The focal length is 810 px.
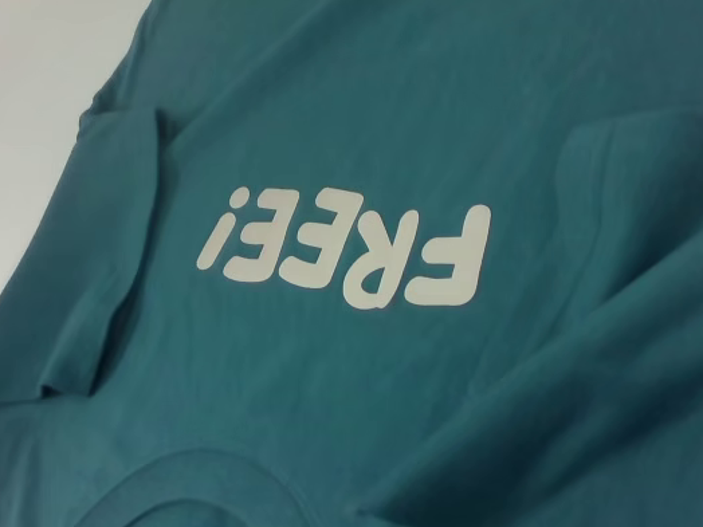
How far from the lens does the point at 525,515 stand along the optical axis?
0.290 m

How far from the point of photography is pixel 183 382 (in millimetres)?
419

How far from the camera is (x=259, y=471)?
0.367 meters

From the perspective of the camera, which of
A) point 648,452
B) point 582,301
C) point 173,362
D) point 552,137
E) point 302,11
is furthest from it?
point 302,11

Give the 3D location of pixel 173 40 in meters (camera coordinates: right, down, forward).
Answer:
(-0.124, -0.155, 0.569)

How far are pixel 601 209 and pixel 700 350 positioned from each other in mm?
73

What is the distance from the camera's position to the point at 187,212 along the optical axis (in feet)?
1.569

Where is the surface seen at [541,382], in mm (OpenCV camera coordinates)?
(65, 41, 282)

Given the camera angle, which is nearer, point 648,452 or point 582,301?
point 648,452

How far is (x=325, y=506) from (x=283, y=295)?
111 mm

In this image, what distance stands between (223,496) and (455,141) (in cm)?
19.7

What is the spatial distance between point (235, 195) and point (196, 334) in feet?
0.278

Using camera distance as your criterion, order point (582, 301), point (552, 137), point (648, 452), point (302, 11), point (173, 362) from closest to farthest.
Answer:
point (648, 452), point (582, 301), point (552, 137), point (173, 362), point (302, 11)

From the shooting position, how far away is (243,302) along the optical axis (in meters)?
0.420

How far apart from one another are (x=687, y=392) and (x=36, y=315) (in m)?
0.390

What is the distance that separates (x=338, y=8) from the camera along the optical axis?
0.476 meters

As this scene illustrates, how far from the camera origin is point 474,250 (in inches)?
13.93

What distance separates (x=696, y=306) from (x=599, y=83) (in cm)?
11.8

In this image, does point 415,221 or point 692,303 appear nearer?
point 692,303

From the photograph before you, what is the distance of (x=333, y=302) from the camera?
0.386 m

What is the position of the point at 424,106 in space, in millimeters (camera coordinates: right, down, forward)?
(36, -78, 408)

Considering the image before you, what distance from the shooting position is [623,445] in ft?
0.922

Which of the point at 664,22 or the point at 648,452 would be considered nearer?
the point at 648,452
